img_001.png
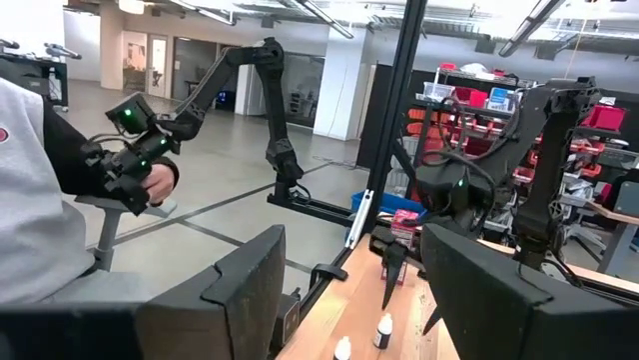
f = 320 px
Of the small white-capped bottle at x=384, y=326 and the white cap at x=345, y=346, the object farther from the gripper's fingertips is the small white-capped bottle.
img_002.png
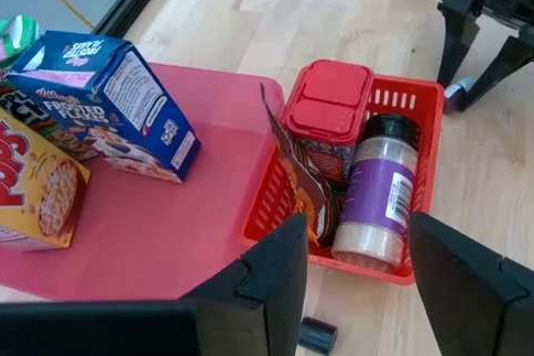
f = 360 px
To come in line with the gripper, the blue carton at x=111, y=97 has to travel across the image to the right.
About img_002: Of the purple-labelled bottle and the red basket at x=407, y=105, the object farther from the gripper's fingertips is the red basket.
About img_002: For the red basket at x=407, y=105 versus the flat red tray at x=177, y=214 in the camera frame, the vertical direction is up.
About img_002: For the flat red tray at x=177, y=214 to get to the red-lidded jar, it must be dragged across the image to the right.
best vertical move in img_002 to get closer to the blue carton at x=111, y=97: up
